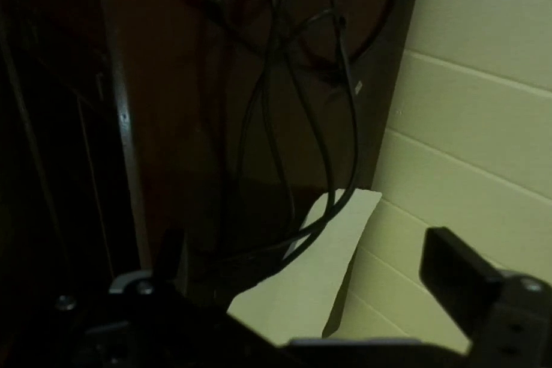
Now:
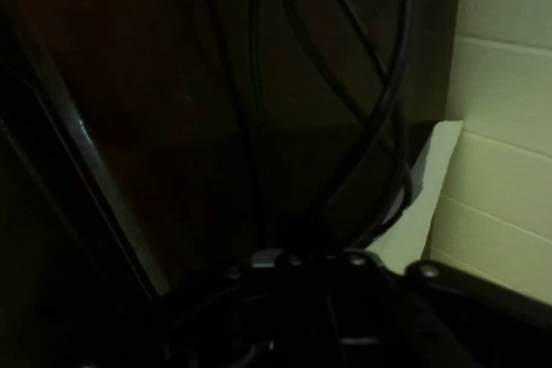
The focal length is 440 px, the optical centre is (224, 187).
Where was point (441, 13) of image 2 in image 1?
[378, 111]
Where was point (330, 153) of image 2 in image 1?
[283, 192]
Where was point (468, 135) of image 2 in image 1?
[385, 204]
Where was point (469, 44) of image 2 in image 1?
[395, 136]
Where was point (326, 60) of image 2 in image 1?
[292, 126]
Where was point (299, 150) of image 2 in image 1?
[261, 184]
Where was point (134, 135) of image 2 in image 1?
[158, 146]
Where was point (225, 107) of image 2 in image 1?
[219, 141]
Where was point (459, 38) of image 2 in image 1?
[388, 130]
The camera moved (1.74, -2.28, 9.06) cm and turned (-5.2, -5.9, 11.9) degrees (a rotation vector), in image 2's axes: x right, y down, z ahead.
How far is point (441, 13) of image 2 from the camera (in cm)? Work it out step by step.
Same point in image 1: (378, 111)
Lens distortion: small
With the camera's turn undone = (378, 111) rotated by (5.2, 5.9, -11.9) degrees = (410, 28)
Shift in x = 410 - 441 = -31 px
Pixels from centre = 410 - 224 = 186 px
Depth = (focal length * move right - pixels from centre * move ahead) / shift = (440 * 1.74 - 186 * 9.06) / (-31) = (765.6 - 1685.16) / (-31) = -919.56 / (-31) = 29.7 cm
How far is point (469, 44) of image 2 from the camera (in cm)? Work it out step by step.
Same point in image 1: (395, 136)
Lens distortion: small
With the camera's turn undone = (395, 136) rotated by (5.2, 5.9, -11.9) degrees = (433, 50)
Shift in x = 433 - 469 = -36 px
Pixels from centre = 433 - 224 = 209 px
Depth = (focal length * move right - pixels from centre * move ahead) / shift = (440 * 1.74 - 209 * 9.06) / (-36) = (765.6 - 1893.54) / (-36) = -1127.94 / (-36) = 31.3 cm
